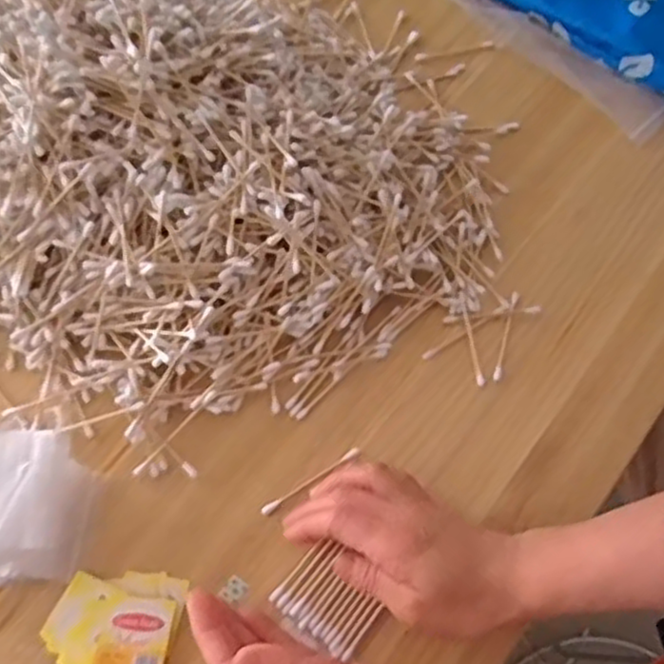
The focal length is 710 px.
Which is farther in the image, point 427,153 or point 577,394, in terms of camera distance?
point 427,153

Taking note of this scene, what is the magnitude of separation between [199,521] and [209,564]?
1.03 inches

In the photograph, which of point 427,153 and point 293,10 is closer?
point 427,153

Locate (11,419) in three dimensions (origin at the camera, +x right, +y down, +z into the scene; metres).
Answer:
(-0.193, 0.055, 0.466)

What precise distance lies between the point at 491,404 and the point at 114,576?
0.249 metres

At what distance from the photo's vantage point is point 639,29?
52.6 cm

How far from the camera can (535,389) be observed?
0.460 metres

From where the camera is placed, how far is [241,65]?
51.5 centimetres

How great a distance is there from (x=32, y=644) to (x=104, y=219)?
257 millimetres

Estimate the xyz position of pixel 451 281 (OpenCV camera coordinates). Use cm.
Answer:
(8.5, -3.5, 48.8)

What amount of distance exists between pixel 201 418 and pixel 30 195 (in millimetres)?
177

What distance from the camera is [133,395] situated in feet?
1.490

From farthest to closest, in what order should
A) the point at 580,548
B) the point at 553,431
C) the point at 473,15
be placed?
the point at 473,15
the point at 553,431
the point at 580,548

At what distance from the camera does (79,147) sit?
1.613 feet

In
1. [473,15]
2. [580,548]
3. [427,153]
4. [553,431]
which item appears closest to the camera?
[580,548]

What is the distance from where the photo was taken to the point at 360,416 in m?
0.461

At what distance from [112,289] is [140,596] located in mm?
186

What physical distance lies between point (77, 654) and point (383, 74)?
0.446 meters

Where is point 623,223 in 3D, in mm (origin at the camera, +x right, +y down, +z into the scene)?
(214, -79, 499)

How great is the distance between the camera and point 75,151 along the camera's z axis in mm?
490

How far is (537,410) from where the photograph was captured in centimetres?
45.4

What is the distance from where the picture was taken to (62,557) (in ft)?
1.388

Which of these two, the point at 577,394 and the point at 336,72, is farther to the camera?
the point at 336,72
